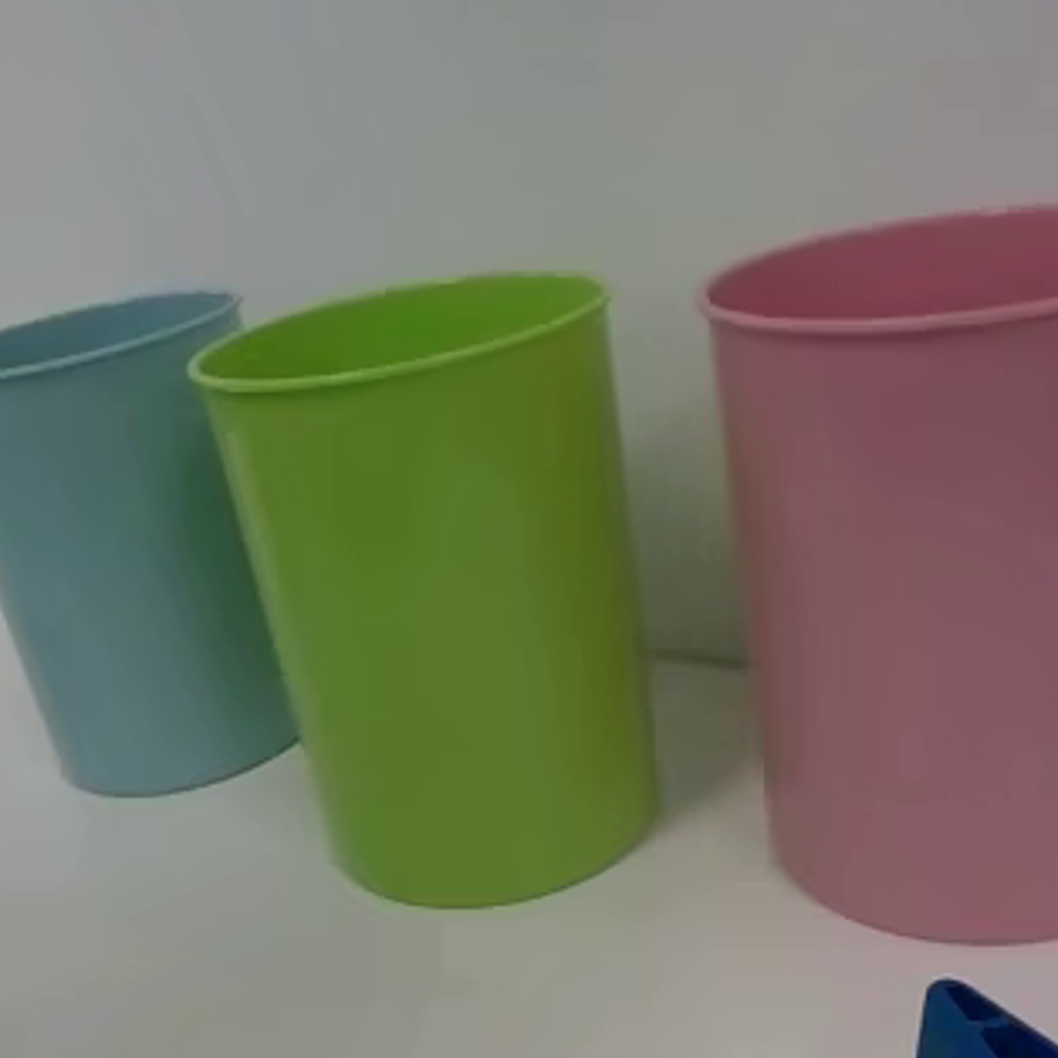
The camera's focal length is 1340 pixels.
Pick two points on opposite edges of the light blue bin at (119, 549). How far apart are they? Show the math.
Real size ≈ 25.9 cm
Opposite edges: (69, 311), (180, 788)
Size in pixels = √((180 − 69)² + (788 − 311)²) = 490 px
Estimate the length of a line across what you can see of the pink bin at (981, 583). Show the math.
Real size ≈ 24.8 cm
Opposite edges: (963, 218), (1031, 941)
Size in pixels = √((1031 − 963)² + (941 − 218)²) = 726 px
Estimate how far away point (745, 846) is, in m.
0.53
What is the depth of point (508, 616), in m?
0.47
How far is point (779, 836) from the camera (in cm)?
50.0
